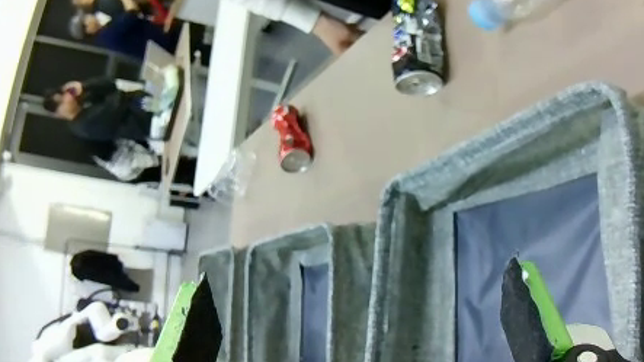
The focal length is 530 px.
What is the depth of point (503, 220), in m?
0.435
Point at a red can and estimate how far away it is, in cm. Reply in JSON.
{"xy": [288, 124], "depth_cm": 89.0}
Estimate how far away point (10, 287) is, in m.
4.472
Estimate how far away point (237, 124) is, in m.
2.360
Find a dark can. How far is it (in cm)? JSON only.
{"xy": [417, 19], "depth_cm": 56.9}
